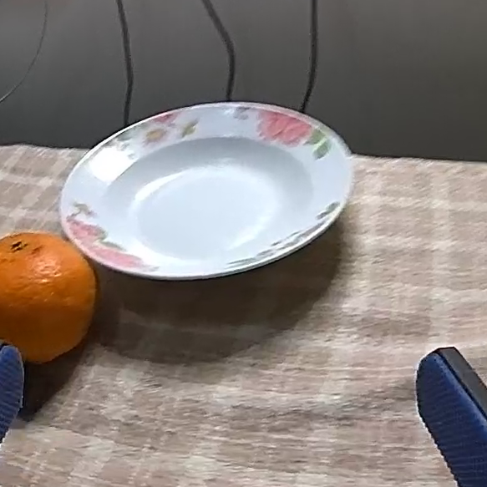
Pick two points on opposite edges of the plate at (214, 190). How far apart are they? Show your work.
Real size ≈ 17.4 cm
Opposite edges: (60, 212), (350, 170)
Size in pixels = √((350 − 60)² + (212 − 170)²) = 293 px
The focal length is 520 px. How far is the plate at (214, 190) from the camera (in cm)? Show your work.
Distance from the camera = focal length × real size / size in pixels = 520 × 17.4 / 293 = 30.9 cm
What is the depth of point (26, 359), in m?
0.228
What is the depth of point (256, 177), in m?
0.340
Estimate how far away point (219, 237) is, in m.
0.302
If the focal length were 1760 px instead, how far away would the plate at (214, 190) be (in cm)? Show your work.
Distance from the camera = focal length × real size / size in pixels = 1760 × 17.4 / 293 = 104.5 cm
